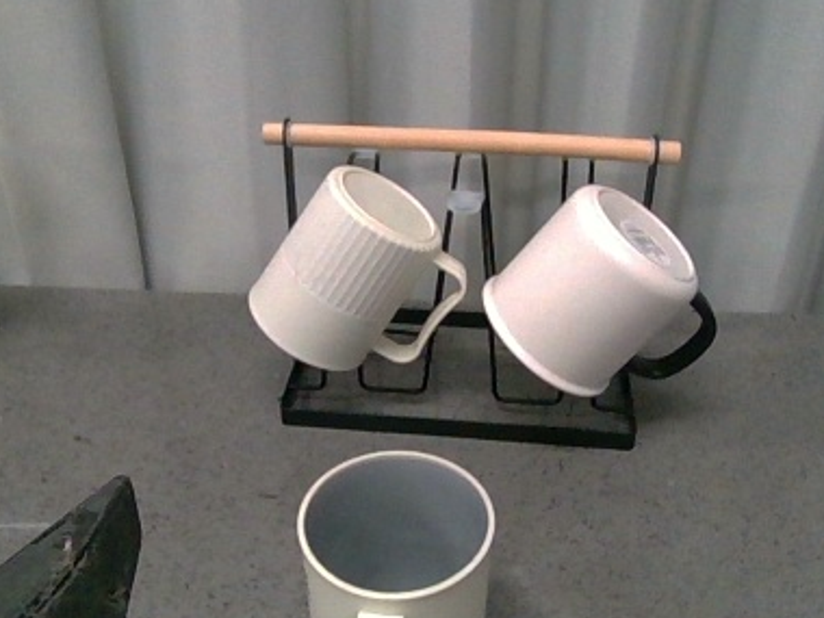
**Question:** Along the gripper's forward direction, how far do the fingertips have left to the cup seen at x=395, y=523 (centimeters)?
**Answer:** 22.9 centimeters

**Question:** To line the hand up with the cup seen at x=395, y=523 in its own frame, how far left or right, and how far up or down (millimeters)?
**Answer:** left by 13 millimeters, down by 227 millimeters

